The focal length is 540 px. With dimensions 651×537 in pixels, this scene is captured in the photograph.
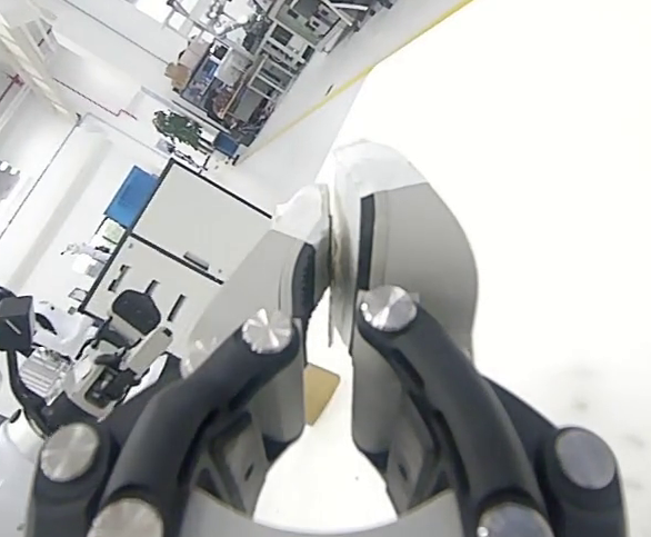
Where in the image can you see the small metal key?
[327, 268]

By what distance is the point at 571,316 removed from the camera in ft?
0.937

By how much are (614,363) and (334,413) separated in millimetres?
289

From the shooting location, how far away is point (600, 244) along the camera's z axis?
283mm

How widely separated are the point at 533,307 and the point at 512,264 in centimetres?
3.8

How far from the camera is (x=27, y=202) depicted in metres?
6.471

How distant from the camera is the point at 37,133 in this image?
6532 mm

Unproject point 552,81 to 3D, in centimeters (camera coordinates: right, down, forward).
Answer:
(16.2, -13.1, 36.8)

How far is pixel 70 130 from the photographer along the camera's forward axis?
659.5 cm

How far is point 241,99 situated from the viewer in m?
6.320

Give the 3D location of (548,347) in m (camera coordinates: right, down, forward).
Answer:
(0.116, 0.041, 0.292)

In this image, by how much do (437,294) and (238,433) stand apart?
0.048 meters

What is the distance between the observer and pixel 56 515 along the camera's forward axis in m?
0.078

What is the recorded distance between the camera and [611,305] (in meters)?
0.265
